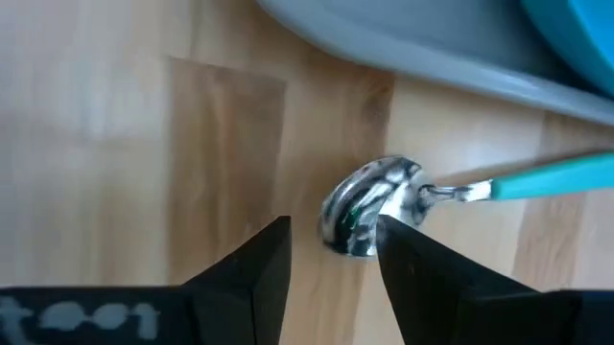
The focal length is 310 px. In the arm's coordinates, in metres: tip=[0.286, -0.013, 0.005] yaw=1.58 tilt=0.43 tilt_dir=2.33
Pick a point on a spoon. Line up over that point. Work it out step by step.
Spoon: pixel (389, 188)
Going straight down, the gripper lands at: (338, 229)
Gap right in the picture ≈ 0.019 m
Gap up in the picture ≈ 0.015 m
Picture right, in the arm's axes = (cos(yaw), sin(yaw)) = (cos(1.58), sin(1.58)) = (-0.009, 1.000)
Picture up, in the arm's axes = (-sin(yaw), cos(yaw)) = (-1.000, -0.009)
Move = gap right × picture right + gap up × picture up = 0.019 × (-0.009, 1.000) + 0.015 × (-1.000, -0.009) = (-0.015, 0.019) m
Target = tip + move = (0.286, -0.013) + (-0.015, 0.019) = (0.271, 0.006) m
Length of the move = √((-0.015)² + 0.019²) = 0.024 m
Lined up to begin with (within 0.02 m)? 0.024 ≥ 0.02, so no
